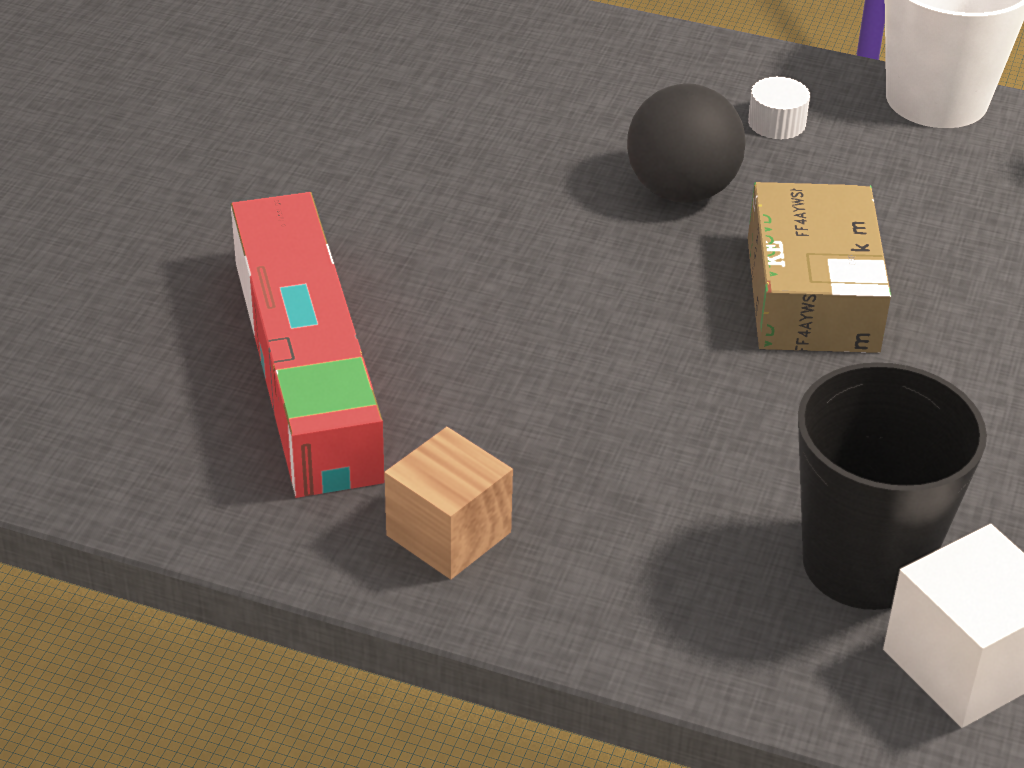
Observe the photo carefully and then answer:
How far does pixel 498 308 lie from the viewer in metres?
1.101

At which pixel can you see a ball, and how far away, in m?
(686, 143), 1.127 m

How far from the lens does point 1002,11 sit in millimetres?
1172

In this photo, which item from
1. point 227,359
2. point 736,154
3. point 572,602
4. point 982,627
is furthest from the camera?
point 736,154

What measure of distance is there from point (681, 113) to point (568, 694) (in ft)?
1.207

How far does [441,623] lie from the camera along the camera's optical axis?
3.063 feet

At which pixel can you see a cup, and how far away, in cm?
(884, 446), 95.9 cm

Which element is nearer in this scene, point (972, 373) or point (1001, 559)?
point (1001, 559)

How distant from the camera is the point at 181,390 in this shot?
104.7 centimetres

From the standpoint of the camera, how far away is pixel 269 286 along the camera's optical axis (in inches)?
41.07

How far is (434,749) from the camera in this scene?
1865 mm

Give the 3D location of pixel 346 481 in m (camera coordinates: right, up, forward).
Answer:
(-0.080, -0.047, 0.992)

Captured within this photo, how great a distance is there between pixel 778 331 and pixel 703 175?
0.373 ft

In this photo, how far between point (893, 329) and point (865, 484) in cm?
23.3

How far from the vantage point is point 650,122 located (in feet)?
3.728

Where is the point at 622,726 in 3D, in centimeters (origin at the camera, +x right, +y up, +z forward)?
(4.9, -15.1, 90.9)

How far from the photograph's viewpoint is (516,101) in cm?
124.7

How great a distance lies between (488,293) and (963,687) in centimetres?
35.6

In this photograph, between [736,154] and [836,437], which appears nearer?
[836,437]
